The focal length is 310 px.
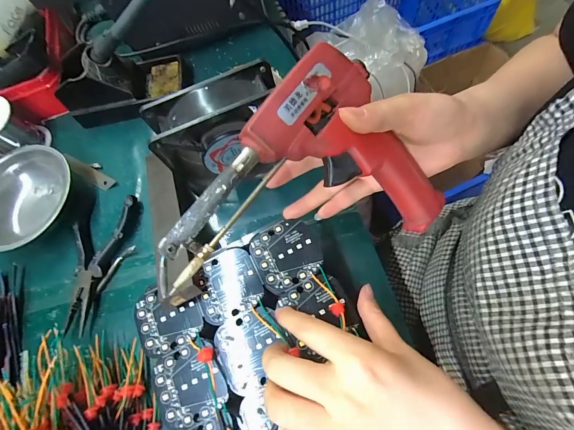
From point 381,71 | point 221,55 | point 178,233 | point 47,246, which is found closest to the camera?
point 178,233

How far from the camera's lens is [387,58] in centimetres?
54.4

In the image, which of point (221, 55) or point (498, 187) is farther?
point (221, 55)

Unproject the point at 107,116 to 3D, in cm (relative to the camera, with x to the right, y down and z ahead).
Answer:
(-23.4, -12.8, 40.1)

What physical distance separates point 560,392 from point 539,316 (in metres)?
0.04

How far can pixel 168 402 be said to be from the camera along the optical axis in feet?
0.75

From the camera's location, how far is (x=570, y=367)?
0.512 feet

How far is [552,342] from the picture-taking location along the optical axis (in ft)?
0.55

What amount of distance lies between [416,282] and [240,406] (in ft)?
0.88

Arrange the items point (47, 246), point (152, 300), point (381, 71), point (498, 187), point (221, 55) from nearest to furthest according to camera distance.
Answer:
point (498, 187), point (152, 300), point (47, 246), point (221, 55), point (381, 71)

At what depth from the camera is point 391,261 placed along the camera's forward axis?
42.2 cm

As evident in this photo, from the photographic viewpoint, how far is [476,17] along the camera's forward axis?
89.4cm

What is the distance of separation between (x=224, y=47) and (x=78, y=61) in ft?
0.59

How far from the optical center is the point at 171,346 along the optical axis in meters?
0.24

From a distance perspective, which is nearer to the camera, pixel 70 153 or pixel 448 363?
pixel 448 363

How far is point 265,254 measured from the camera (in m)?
0.26

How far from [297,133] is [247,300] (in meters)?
0.14

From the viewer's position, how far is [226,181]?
0.612 ft

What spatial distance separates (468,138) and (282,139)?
0.488 ft

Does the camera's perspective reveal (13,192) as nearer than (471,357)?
No

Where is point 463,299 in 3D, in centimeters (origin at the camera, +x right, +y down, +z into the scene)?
(17.9, 8.6, 31.3)

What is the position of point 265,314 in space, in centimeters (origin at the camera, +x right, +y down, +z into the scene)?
(-1.7, 7.8, 24.2)

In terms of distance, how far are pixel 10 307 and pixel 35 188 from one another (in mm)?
146
